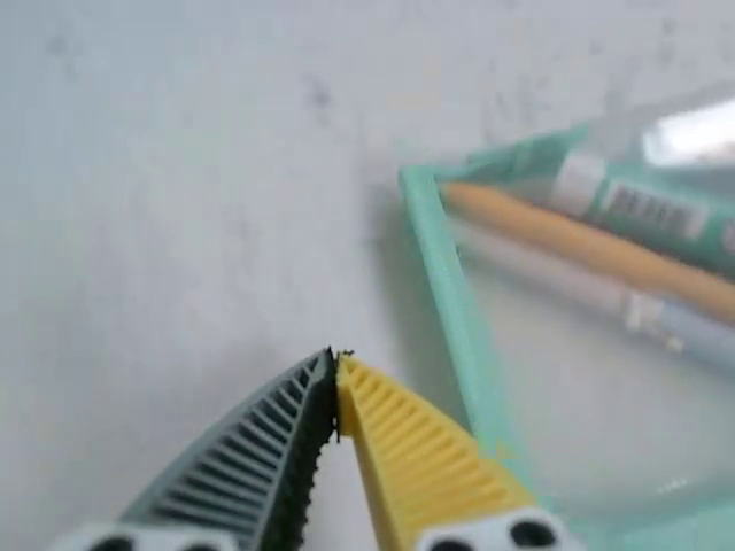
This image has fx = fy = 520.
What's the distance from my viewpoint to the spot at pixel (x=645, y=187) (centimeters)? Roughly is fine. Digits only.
16
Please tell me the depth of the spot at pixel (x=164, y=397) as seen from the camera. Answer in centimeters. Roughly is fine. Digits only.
17
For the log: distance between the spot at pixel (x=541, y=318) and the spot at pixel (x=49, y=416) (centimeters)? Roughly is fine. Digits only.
16
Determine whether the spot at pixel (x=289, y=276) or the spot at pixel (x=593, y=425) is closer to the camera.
spot at pixel (x=593, y=425)
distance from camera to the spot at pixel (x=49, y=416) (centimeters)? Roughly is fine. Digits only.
17
